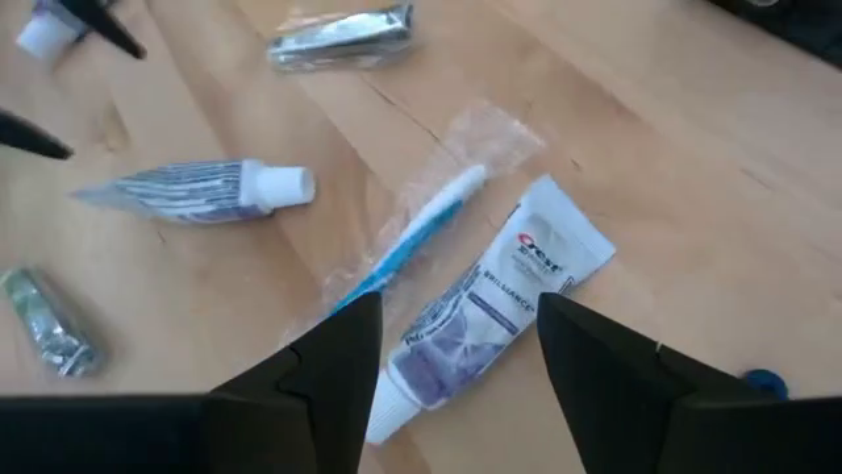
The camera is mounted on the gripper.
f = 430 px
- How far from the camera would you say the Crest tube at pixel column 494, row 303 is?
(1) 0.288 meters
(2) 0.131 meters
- 2
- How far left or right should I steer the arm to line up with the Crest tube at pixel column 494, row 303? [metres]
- right 0.011 meters
